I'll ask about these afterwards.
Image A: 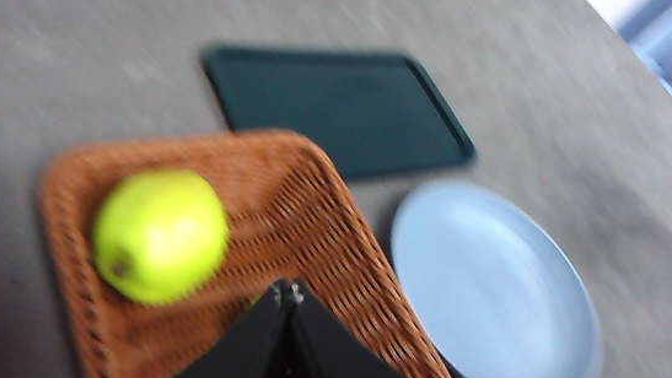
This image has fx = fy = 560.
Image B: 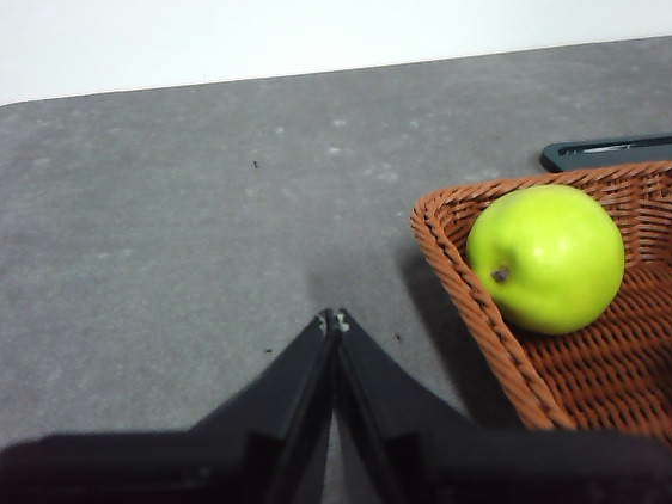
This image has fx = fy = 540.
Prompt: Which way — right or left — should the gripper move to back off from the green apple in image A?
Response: Right

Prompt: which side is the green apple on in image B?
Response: Right

